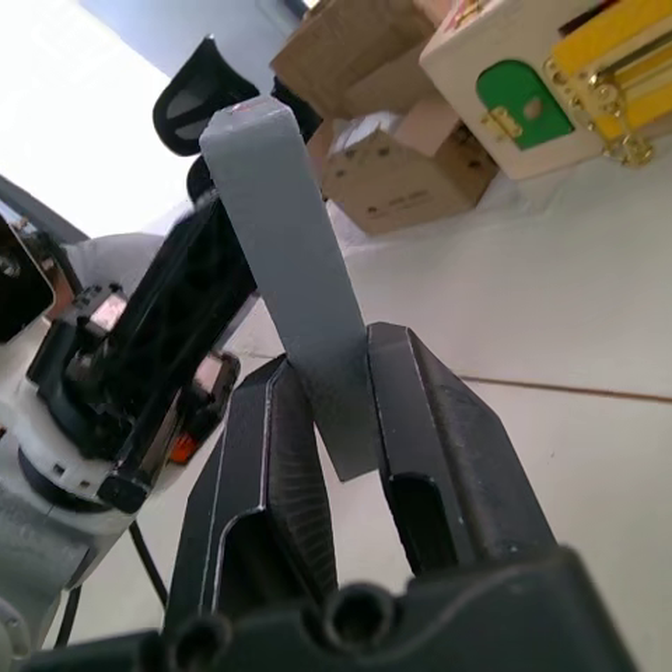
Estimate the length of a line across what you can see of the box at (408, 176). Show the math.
Actual span ≈ 11.1 cm
Opposite edges: (389, 113), (422, 222)
Span in the image = √((422 - 389)² + (222 - 113)²) = 114 px
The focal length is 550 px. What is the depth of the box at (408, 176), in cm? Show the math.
Distance = focal length · actual span / span in the image = 550 · 11.1 / 114 = 53.6 cm
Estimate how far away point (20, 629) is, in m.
0.203
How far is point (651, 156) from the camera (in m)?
0.396
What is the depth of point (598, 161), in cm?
44.8
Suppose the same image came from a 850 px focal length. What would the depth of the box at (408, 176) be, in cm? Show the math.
Distance = focal length · actual span / span in the image = 850 · 11.1 / 114 = 82.8 cm
